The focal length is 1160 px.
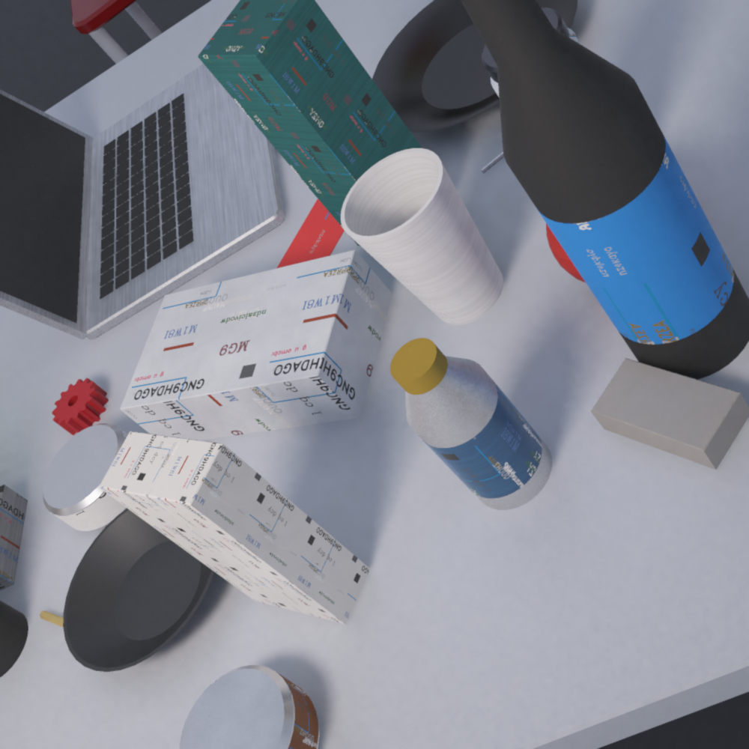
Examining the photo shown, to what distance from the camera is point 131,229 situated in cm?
114.7

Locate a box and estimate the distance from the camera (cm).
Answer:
(235, 523), 65.5 cm

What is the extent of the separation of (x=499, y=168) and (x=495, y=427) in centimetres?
31.3

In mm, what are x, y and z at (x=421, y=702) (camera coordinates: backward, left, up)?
(-669, -27, -189)

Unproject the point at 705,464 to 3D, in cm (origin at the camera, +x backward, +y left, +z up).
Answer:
(-65.4, -18.7, -5.0)

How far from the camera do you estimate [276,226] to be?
1.030 m

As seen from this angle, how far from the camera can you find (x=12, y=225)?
1118 mm

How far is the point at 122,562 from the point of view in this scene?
87.1cm

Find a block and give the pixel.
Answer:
(672, 412)

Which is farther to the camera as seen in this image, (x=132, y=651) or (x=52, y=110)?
(x=52, y=110)

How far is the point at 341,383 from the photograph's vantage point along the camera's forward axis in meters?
0.819

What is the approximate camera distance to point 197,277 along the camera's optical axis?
105.7 centimetres

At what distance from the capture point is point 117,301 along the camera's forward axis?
42.66 inches

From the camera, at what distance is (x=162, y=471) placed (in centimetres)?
65.9

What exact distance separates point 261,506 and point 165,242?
49.0cm

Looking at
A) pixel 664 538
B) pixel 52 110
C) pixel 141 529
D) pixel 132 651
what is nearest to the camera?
pixel 664 538

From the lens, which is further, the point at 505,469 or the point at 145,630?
the point at 145,630

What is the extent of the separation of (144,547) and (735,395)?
0.451 metres

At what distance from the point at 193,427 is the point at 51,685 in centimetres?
21.6
